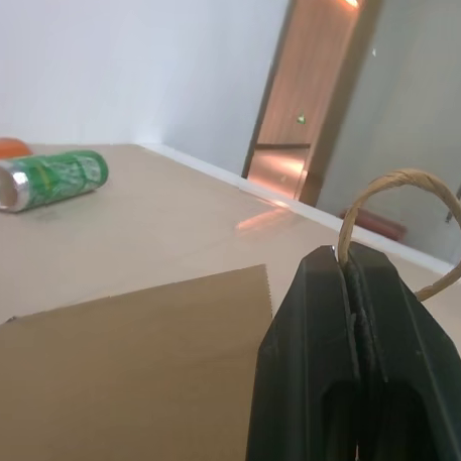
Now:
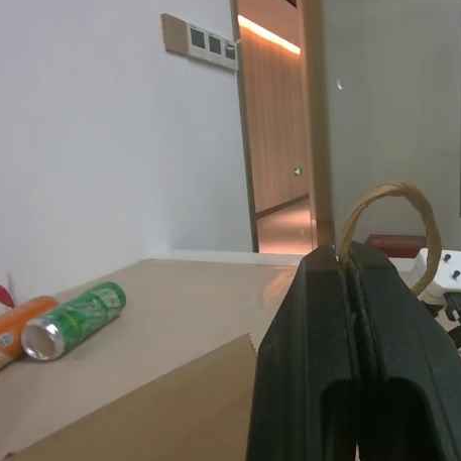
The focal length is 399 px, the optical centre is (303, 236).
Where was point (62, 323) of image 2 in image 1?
[33, 176]
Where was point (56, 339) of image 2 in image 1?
[21, 191]
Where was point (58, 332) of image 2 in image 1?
[25, 184]
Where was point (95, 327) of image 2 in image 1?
[67, 194]
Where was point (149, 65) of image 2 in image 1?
out of view
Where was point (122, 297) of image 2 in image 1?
[105, 173]
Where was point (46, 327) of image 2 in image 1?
[14, 174]
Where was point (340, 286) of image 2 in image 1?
on the gripper
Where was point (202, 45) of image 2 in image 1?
out of view
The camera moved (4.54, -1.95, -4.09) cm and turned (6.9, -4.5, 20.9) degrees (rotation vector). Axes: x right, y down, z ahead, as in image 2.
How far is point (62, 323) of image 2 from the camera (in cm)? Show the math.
In image 1: (33, 176)
Lens distortion: too large to triangulate
Depth: about 48.4 cm
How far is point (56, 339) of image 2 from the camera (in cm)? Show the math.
In image 1: (21, 191)
Lens distortion: too large to triangulate
Depth: about 47.2 cm
